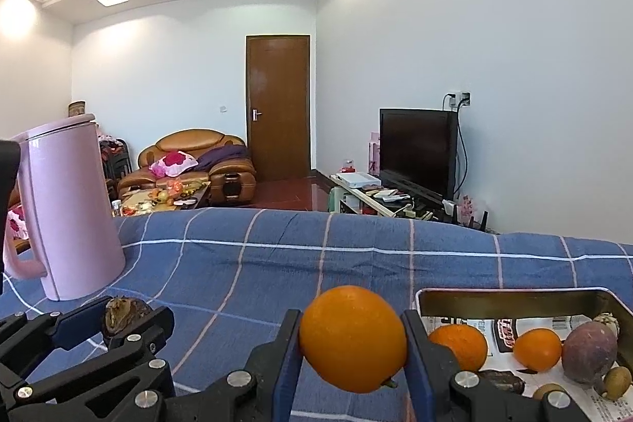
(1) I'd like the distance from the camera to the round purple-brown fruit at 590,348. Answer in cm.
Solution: 16.7 cm
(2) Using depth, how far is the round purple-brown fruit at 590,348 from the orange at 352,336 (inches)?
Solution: 7.6 in
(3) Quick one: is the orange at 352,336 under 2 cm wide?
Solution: Nope
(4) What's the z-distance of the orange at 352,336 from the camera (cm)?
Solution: 9.3 cm
